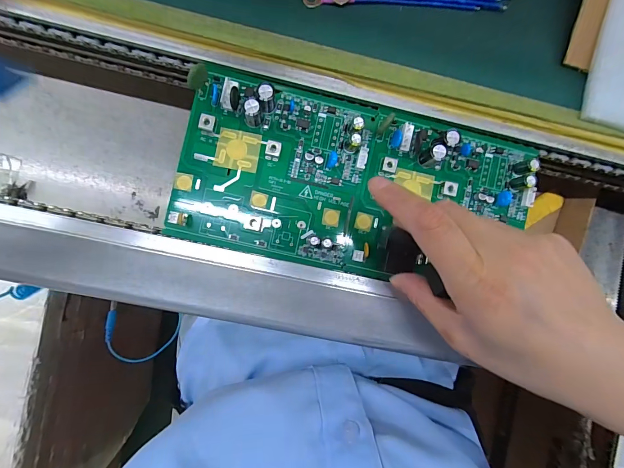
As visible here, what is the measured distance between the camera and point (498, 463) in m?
0.557

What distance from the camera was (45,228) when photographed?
220mm

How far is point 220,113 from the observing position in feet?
0.784

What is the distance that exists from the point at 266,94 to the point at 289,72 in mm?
31

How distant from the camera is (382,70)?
0.773 ft

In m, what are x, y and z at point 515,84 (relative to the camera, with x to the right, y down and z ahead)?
(0.172, -0.127, 0.284)

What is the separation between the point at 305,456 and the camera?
18.4cm

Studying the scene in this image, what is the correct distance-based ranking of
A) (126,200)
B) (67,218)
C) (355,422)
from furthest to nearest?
1. (126,200)
2. (67,218)
3. (355,422)

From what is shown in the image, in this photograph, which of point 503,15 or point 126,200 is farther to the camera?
point 126,200

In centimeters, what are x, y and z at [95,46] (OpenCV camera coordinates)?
(-15.3, -13.2, 23.6)

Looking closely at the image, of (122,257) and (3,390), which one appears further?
(3,390)

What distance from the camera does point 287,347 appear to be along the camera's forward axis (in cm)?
31.4

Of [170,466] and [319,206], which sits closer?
[170,466]

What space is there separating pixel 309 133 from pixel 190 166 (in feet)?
0.288

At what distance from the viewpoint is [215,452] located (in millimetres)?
175

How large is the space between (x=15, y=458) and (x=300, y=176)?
0.538 m

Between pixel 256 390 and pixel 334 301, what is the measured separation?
7.6cm

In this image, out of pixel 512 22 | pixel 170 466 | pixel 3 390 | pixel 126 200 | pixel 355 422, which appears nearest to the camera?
pixel 170 466

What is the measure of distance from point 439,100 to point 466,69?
100 mm

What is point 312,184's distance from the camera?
24.3cm

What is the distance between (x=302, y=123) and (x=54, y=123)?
25.9 cm

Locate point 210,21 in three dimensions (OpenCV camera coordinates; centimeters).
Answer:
(-6.9, -14.5, 22.8)

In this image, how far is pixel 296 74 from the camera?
23.8cm
